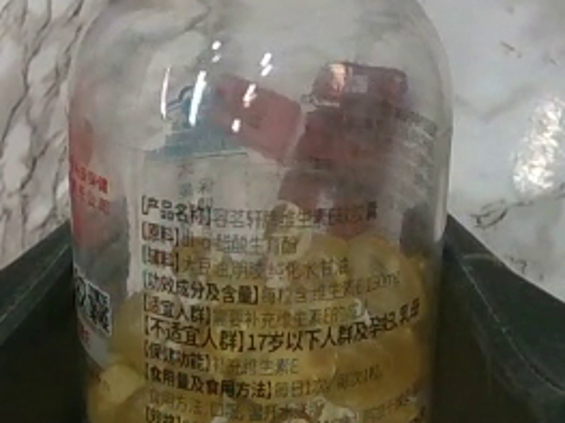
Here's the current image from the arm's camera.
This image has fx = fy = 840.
How far from the spot at (x=490, y=71) is the spot at (x=112, y=220)? Answer in millimeters. -> 252 millimetres
How far apart are the spot at (x=460, y=374) and the spot at (x=102, y=134) in real space, point to point? Answer in millimeters. -> 52 millimetres
Q: distance between the spot at (x=29, y=35) and the spot at (x=308, y=265)? Answer in millimeters. -> 347 millimetres
